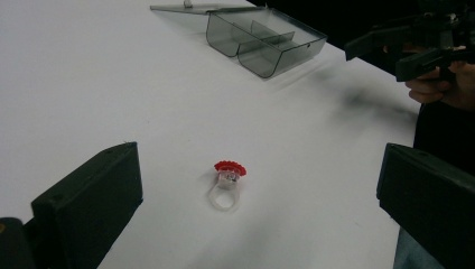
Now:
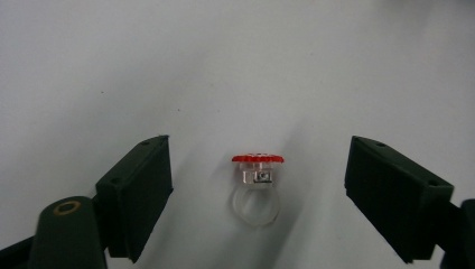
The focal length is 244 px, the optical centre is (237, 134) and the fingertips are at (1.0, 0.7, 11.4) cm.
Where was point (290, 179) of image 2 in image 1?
[251, 193]
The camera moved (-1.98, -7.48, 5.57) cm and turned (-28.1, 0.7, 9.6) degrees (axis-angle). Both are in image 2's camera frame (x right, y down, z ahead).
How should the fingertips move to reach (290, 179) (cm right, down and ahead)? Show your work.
In image 1: (251, 193)
Lens distortion: small
With the camera's turn undone = (251, 193) rotated by (28.1, -0.7, -9.6) degrees = (247, 68)
Parallax in y = 68 − 179 = -111 px
Pixels from centre = 68 − 134 = -66 px
Depth = (focal length × move down − pixels from centre × move ahead) / parallax = (244 × (-7.48) − (-66) × 5.57) / (-111) = (-1825.12 − (-367.62)) / (-111) = -1457.5 / (-111) = 13.1 cm
Right of the camera = (x − centre x) × depth / focal length = (290 − 237) × 13.1 / 244 = 2.8 cm
Down from the camera = (y − centre y) × depth / focal length = (179 − 134) × 13.1 / 244 = 2.4 cm
Offset = (right, down, depth) − fingertips = (2.8, 2.4, 13.1) − (1.0, 0.7, 11.4) = (1.8, 1.7, 1.7) cm
If I closed now, would that point be between the fingertips? no
